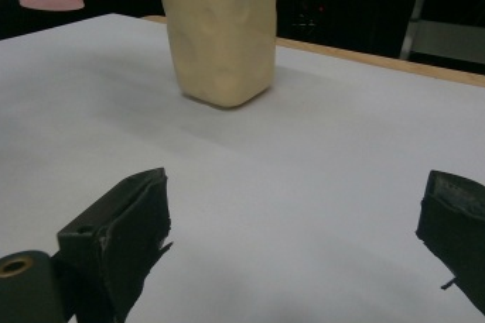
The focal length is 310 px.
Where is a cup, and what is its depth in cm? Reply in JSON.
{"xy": [221, 48], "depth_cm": 25.6}
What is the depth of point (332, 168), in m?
0.230
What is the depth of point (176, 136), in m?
0.265
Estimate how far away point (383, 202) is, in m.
0.202
